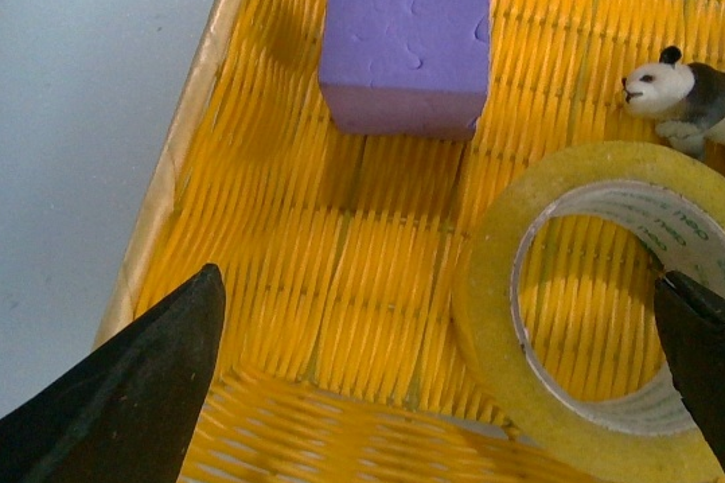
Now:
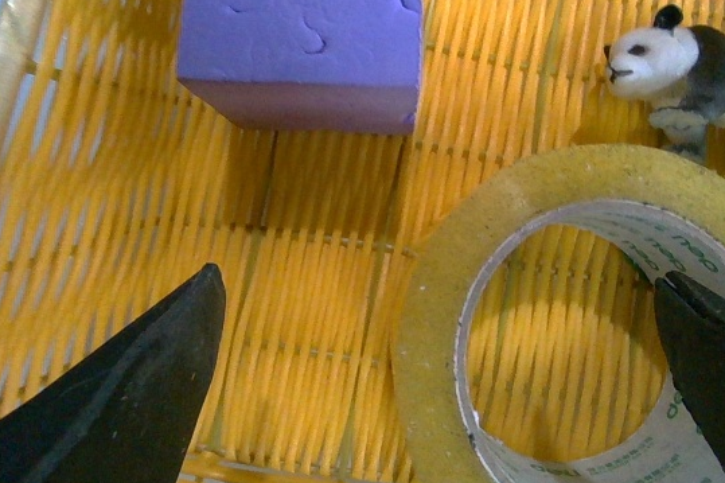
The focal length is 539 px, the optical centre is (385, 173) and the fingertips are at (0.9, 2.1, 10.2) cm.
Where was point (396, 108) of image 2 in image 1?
[466, 113]
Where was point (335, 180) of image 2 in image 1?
[410, 175]
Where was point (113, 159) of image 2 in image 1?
[252, 149]
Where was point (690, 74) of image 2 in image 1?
[688, 97]
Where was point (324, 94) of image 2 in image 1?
[418, 99]
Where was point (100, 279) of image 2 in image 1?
[233, 239]
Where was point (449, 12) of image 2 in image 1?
[501, 50]
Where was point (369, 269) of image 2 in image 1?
[435, 245]
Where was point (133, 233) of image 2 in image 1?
[257, 209]
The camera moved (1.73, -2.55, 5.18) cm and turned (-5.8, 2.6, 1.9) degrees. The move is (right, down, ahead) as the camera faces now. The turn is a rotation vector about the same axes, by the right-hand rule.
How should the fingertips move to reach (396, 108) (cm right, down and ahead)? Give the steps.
Same point in image 1: (466, 113)
Lens distortion: small
Corrected for the turn = (466, 113) rotated by (5.8, -2.6, -1.9) degrees = (439, 55)
Disparity in y = 55 - 108 = -53 px
Pixels from centre = 55 - 173 = -118 px
Depth = (focal length · move down - pixels from centre · move ahead) / disparity = (539 · (-2.55) - (-118) · 5.18) / (-53) = (-1374.45 - (-611.24)) / (-53) = -763.21 / (-53) = 14.4 cm
Right of the camera = (x - centre x) · depth / focal length = (396 - 385) · 14.4 / 539 = 0.3 cm
Down from the camera = (y - centre y) · depth / focal length = (108 - 173) · 14.4 / 539 = -1.7 cm
Offset = (right, down, depth) - fingertips = (0.3, -1.7, 14.4) - (0.9, 2.1, 10.2) = (-0.6, -3.8, 4.2) cm
Between the fingers? no
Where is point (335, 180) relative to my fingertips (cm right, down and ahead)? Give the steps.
Same point in image 1: (410, 175)
Lens distortion: small
Corrected for the turn = (410, 175) rotated by (5.8, -2.6, -1.9) degrees = (385, 120)
Disparity in y = 120 - 180 = -60 px
Pixels from centre = 120 - 173 = -53 px
Depth = (focal length · move down - pixels from centre · move ahead) / disparity = (539 · (-2.55) - (-53) · 5.18) / (-60) = (-1374.45 - (-274.54)) / (-60) = -1099.91 / (-60) = 18.3 cm
Right of the camera = (x - centre x) · depth / focal length = (335 - 385) · 18.3 / 539 = -1.7 cm
Down from the camera = (y - centre y) · depth / focal length = (180 - 173) · 18.3 / 539 = 0.2 cm
Offset = (right, down, depth) - fingertips = (-1.7, 0.2, 18.3) - (0.9, 2.1, 10.2) = (-2.6, -1.9, 8.1) cm
Between the fingers? no
